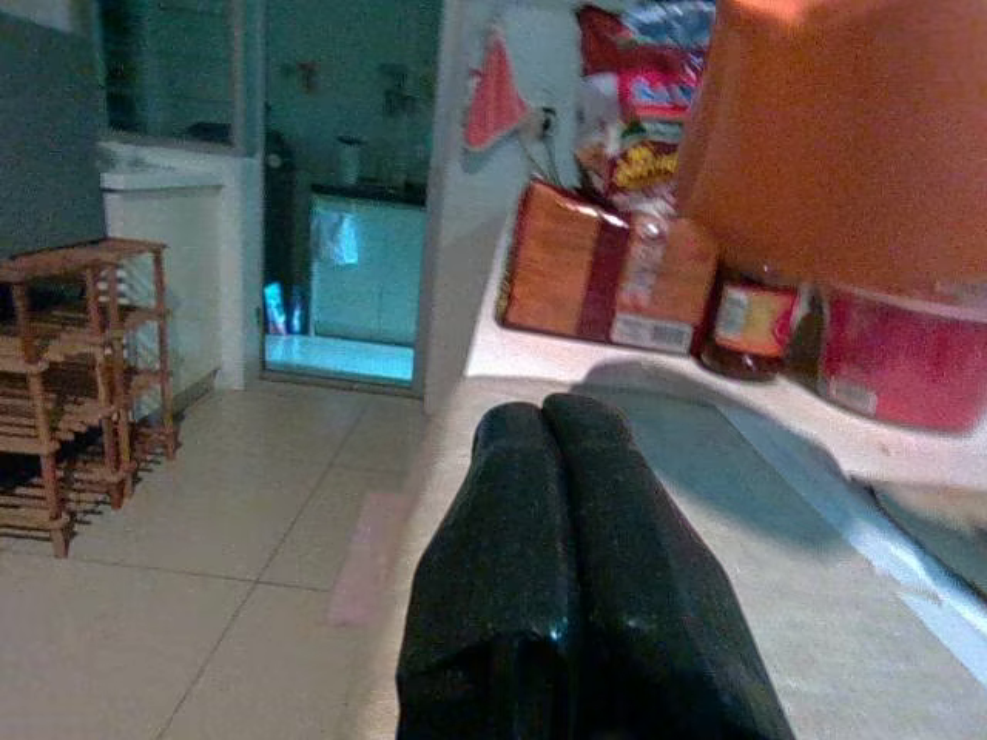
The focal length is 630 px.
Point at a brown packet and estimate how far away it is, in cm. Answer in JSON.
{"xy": [594, 279], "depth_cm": 51.2}
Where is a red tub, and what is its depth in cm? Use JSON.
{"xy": [910, 355], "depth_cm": 40.9}
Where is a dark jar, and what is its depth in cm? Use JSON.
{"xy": [748, 324], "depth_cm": 46.8}
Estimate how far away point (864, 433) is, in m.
0.408
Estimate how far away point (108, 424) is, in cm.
131.2
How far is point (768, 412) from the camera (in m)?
0.422
